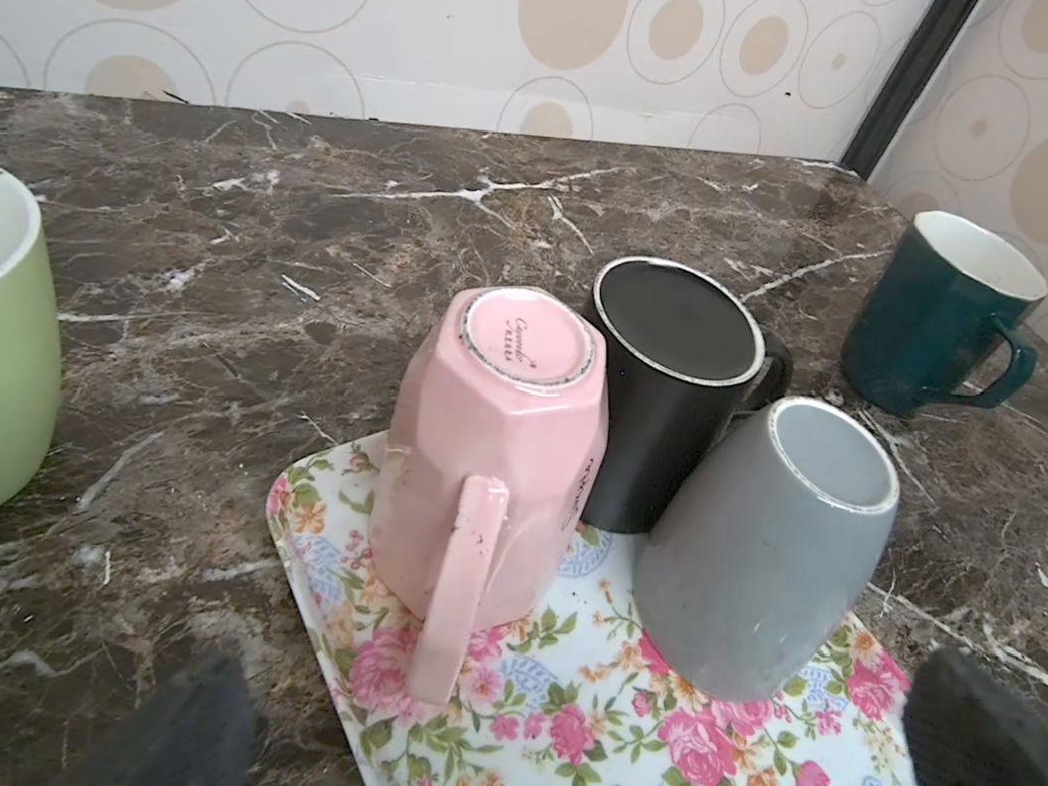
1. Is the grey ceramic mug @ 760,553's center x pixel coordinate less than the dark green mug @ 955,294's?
Yes
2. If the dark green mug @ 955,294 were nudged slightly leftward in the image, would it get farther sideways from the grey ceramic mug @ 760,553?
No
